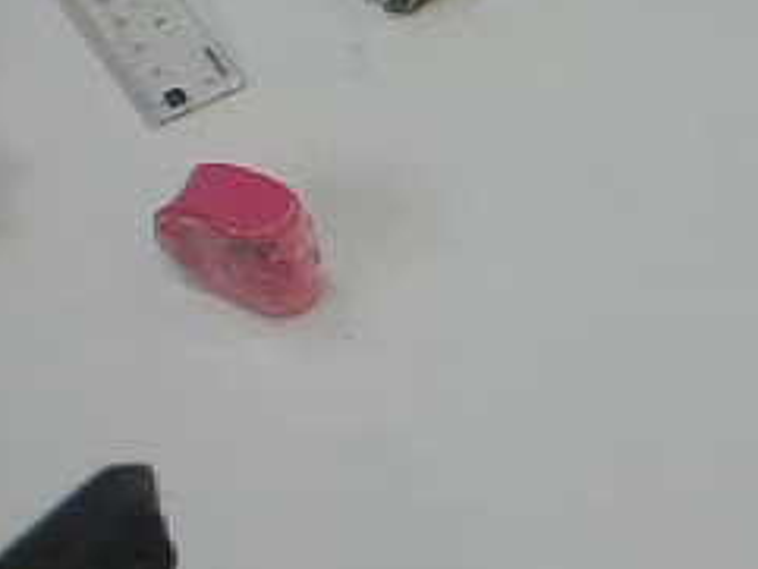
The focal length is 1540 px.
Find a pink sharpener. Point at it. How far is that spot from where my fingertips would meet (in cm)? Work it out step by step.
Where the fingertips would meet: at (578, 503), depth ≈ 12.1 cm
Pink sharpener: at (234, 224), depth ≈ 36.1 cm
Forward = object depth - fingertip depth = 36.1 - 12.1 = 24.0 cm
Right of the fingertips ≈ -8.3 cm
Down from the fingertips ≈ -1.5 cm
Straight-line distance = sqrt(forward^2 + right^2 + down^2) = sqrt(24.0^2 + (-8.3)^2 + (-1.5)^2) = 25.4 cm
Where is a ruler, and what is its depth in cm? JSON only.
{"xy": [158, 48], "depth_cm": 43.6}
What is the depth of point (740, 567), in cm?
35.3
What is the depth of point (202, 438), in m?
0.367
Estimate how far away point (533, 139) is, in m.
0.425
